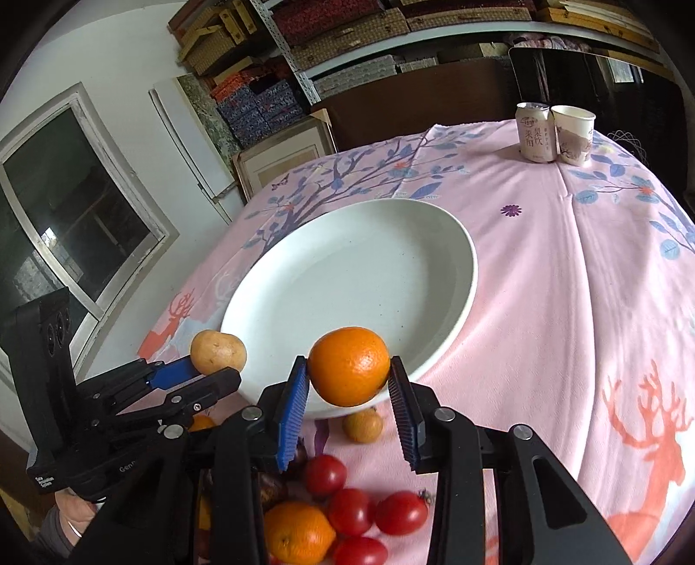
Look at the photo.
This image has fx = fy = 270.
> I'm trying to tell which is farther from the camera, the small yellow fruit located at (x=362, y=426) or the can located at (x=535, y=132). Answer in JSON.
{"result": "can"}
